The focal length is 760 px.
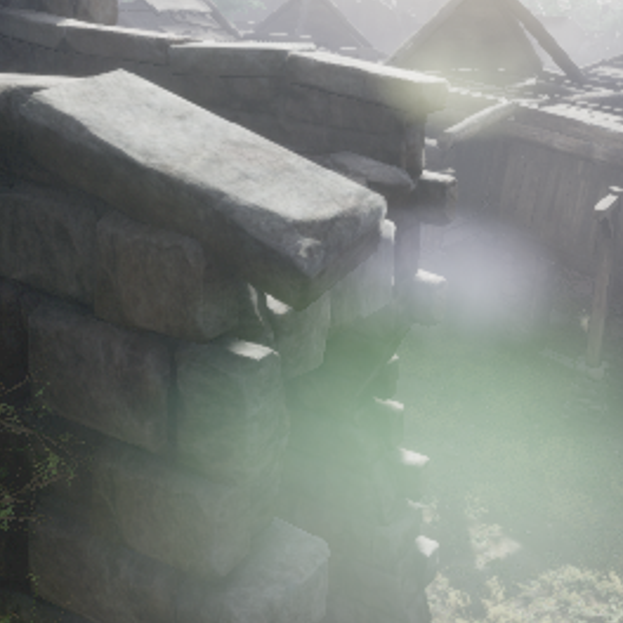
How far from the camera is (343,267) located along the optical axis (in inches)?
99.5

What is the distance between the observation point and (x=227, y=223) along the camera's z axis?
2.41 m

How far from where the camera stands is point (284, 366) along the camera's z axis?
310cm

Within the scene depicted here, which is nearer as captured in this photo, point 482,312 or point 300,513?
point 300,513

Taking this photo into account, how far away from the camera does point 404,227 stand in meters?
5.88

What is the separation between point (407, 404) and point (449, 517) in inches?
130

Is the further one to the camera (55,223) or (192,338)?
(55,223)

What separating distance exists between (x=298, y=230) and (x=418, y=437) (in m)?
12.8

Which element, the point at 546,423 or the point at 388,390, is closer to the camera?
the point at 388,390

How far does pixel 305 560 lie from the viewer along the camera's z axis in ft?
10.3

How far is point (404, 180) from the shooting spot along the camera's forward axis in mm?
5237

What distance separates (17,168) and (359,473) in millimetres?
4546

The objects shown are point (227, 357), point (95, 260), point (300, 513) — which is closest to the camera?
point (227, 357)

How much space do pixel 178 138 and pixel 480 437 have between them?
12.4 metres

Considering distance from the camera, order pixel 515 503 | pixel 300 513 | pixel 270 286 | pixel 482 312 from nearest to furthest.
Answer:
pixel 270 286 → pixel 300 513 → pixel 515 503 → pixel 482 312

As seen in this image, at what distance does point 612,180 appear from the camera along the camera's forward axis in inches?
600

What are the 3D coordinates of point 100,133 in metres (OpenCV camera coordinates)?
(-0.68, -0.61, 2.61)

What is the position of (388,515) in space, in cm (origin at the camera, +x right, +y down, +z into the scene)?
(71, 167, 684)

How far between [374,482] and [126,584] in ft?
12.4

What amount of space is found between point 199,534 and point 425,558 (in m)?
4.61

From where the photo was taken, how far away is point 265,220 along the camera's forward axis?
2.37 meters

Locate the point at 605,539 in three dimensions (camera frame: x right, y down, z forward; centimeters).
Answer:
(463, 349, 1199)

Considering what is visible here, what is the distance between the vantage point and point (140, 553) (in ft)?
10.2
